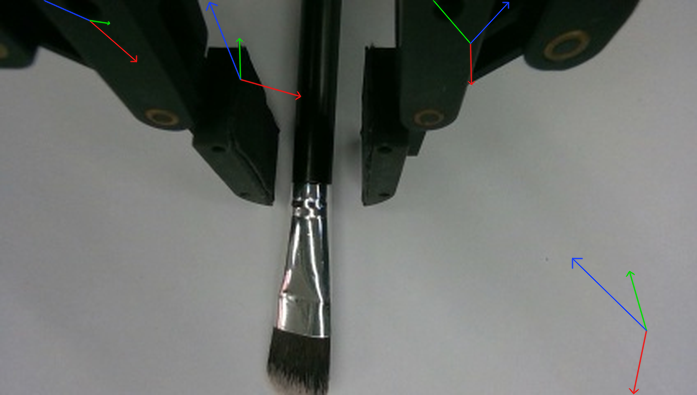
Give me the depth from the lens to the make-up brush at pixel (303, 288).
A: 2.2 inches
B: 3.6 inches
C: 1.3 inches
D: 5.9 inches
B: 3.6 inches
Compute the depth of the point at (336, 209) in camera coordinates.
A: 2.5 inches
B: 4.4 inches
B: 4.4 inches
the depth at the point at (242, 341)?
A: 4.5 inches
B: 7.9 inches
A: 4.5 inches
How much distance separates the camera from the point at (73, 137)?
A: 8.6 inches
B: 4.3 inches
B: 4.3 inches
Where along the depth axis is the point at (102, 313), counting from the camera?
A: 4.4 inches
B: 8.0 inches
A: 4.4 inches
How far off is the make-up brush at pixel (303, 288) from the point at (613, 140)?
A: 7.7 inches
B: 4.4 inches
B: 4.4 inches
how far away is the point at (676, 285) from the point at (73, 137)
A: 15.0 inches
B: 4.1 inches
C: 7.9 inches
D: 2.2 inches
C: 7.9 inches
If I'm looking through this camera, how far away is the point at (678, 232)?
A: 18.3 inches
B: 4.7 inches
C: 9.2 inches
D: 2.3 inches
B: 4.7 inches
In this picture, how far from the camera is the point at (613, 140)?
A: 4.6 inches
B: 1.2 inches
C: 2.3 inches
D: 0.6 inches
A: 4.6 inches
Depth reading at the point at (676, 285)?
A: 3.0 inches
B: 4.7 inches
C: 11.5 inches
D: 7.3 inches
B: 4.7 inches
